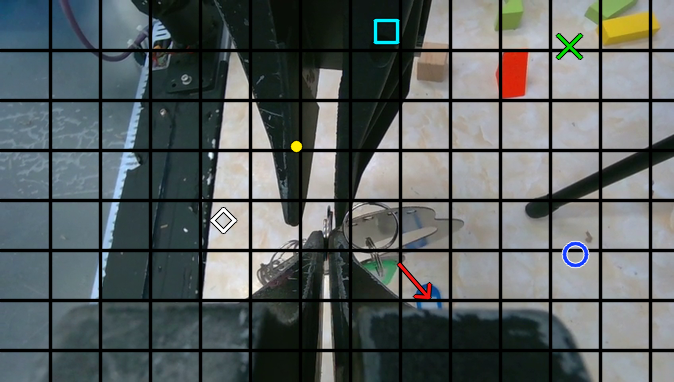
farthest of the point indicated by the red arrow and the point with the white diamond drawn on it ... point with the white diamond drawn on it
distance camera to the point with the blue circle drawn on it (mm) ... 310
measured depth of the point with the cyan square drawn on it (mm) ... 99
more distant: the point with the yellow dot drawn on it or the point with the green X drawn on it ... point with the green X drawn on it
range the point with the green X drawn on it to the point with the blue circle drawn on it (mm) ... 239
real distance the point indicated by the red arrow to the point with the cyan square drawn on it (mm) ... 271
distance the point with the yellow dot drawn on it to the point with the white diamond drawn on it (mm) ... 279
